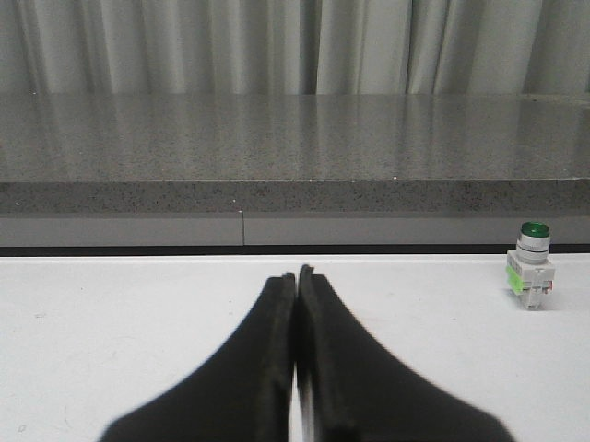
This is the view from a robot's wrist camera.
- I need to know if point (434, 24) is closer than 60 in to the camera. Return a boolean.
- True
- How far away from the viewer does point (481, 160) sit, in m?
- 0.572 m, roughly.
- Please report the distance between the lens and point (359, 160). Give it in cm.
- About 57.8 cm.
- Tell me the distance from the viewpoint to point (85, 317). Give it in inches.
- Roughly 17.1 in from the viewpoint.
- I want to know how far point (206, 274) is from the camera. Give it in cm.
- About 50.2 cm.
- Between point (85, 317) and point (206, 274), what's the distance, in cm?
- Around 12.6 cm, point to point.
